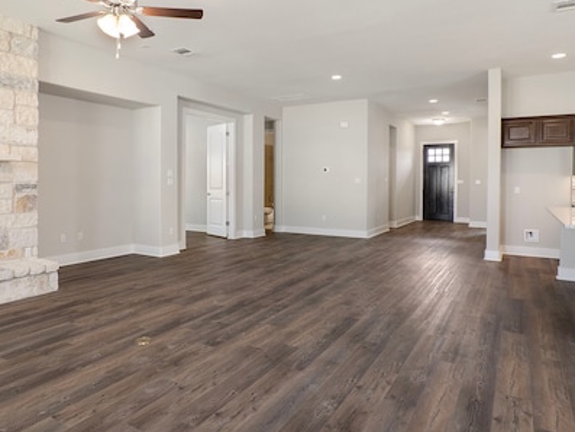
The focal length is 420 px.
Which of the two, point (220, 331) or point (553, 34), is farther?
point (553, 34)

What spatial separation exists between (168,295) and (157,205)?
2497 millimetres

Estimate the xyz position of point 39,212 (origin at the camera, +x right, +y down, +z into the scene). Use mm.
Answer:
(-3406, -50, 5388)

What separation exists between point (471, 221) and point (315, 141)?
5.08 meters

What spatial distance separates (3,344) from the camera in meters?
3.04

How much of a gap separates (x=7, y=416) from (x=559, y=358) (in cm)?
361

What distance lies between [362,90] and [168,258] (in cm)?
489

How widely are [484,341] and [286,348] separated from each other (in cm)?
159

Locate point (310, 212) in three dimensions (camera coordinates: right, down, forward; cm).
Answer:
(49, -11, 980)

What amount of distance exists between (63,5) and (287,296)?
3.85 meters

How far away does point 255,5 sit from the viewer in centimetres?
407

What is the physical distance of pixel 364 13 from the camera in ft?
14.3

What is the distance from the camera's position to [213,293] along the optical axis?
4.62 m

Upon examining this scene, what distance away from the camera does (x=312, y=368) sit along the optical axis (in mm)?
2923

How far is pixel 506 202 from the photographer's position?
299 inches

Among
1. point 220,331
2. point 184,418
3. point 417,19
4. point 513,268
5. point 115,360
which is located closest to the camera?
point 184,418

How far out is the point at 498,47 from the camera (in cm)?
557

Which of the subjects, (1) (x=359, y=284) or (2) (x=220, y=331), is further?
(1) (x=359, y=284)

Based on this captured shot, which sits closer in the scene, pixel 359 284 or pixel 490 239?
pixel 359 284

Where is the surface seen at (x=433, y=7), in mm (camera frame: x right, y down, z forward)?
(1459, -2113, 4258)

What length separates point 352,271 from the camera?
5.95 meters

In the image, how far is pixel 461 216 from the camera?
41.4 ft

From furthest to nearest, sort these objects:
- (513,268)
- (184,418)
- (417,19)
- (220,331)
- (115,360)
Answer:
(513,268)
(417,19)
(220,331)
(115,360)
(184,418)
